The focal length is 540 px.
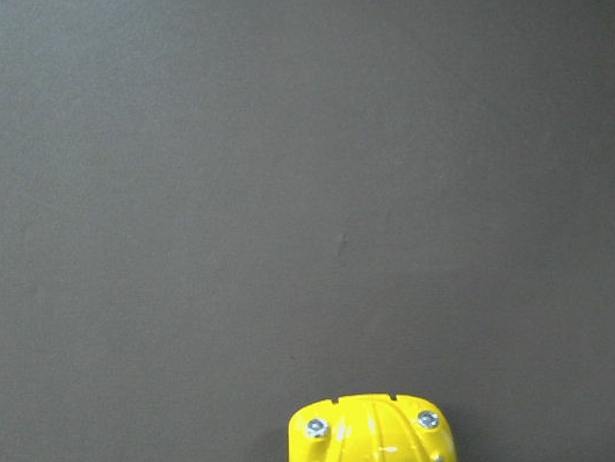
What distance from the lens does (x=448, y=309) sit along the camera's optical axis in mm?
194

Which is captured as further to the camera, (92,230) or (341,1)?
(341,1)

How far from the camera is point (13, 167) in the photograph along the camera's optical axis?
185mm

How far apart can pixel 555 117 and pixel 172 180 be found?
0.152 meters

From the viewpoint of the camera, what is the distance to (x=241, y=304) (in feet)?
0.607

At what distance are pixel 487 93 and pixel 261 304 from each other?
0.122 m

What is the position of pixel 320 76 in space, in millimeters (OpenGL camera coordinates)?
(5, 59, -206)

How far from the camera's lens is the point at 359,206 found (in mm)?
197

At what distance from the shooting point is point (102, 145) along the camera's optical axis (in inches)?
7.48

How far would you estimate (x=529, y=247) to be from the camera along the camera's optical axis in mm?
202

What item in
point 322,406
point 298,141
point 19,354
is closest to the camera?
point 322,406

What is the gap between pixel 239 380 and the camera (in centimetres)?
18.0

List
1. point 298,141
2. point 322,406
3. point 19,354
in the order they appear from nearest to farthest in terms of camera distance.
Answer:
1. point 322,406
2. point 19,354
3. point 298,141

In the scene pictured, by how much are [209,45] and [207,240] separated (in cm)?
7.4

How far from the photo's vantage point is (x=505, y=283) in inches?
7.80

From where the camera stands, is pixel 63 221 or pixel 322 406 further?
pixel 63 221

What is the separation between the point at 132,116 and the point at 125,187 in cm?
2.6

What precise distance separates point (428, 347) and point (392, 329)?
15 millimetres

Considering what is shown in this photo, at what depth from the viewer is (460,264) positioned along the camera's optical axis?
7.78 inches

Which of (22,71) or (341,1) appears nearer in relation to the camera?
(22,71)

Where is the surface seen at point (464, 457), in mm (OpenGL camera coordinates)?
(54, -78, -184)

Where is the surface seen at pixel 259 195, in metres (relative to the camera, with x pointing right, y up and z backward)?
(-0.017, 0.013, -0.193)

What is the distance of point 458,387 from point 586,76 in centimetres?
14.0
